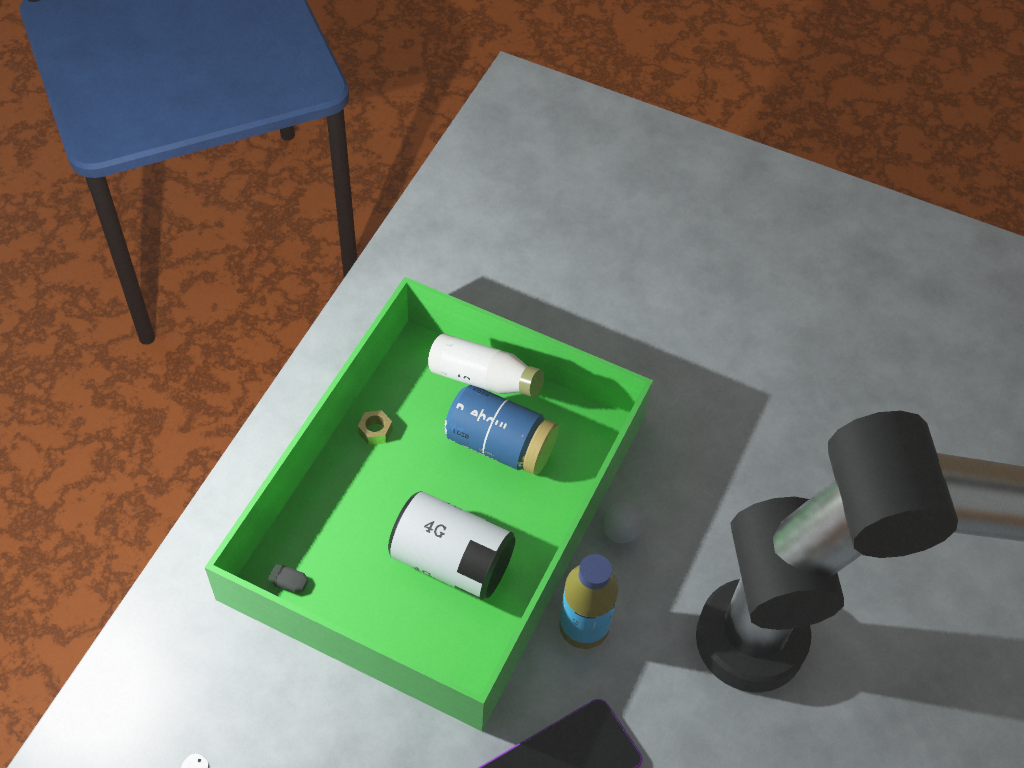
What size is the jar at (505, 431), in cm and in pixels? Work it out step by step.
Physical size ≈ 11.6 cm
Edges: (450, 407), (551, 451)
Size in the image = √((551 - 450)² + (451 - 407)²) = 110 px
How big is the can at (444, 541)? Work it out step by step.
Physical size ≈ 11.9 cm
Edges: (396, 519), (505, 570)
Size in the image = √((505 - 396)² + (570 - 519)²) = 120 px
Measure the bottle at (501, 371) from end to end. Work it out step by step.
Physical size ≈ 12.8 cm
Edges: (430, 350), (542, 384)
Size in the image = √((542 - 430)² + (384 - 350)²) = 117 px
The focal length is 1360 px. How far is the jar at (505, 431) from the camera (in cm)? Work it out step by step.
Depth = focal length · physical size / size in the image = 1360 · 11.6 / 110 = 143.4 cm
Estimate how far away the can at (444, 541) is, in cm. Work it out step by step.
Depth = focal length · physical size / size in the image = 1360 · 11.9 / 120 = 134.9 cm
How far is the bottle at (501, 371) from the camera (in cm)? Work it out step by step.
Depth = focal length · physical size / size in the image = 1360 · 12.8 / 117 = 148.8 cm
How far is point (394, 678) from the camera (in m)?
1.296
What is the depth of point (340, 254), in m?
2.517
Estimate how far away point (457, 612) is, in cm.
136.3
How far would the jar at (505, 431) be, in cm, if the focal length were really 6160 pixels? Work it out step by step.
Depth = focal length · physical size / size in the image = 6160 · 11.6 / 110 = 649.6 cm
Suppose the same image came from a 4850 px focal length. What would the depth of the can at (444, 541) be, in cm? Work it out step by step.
Depth = focal length · physical size / size in the image = 4850 · 11.9 / 120 = 481.0 cm
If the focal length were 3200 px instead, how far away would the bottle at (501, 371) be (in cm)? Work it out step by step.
Depth = focal length · physical size / size in the image = 3200 · 12.8 / 117 = 350.1 cm
